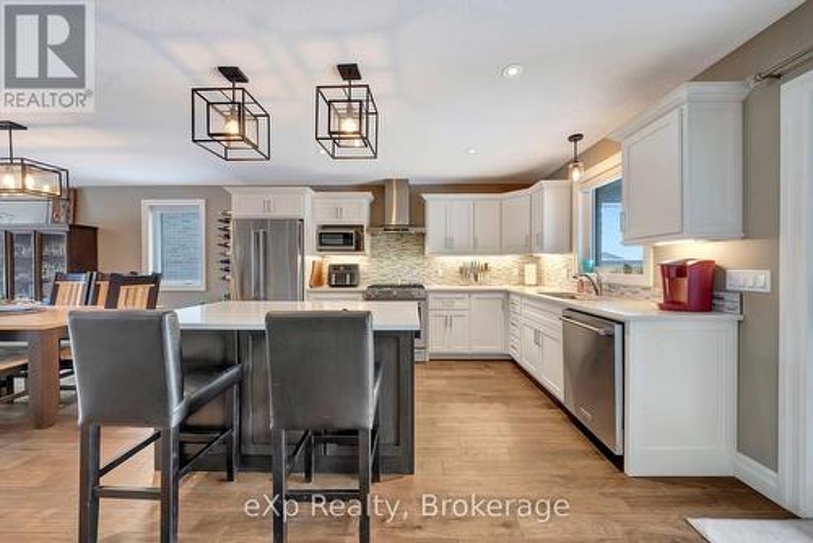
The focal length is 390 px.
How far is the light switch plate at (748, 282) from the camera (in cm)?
211.1
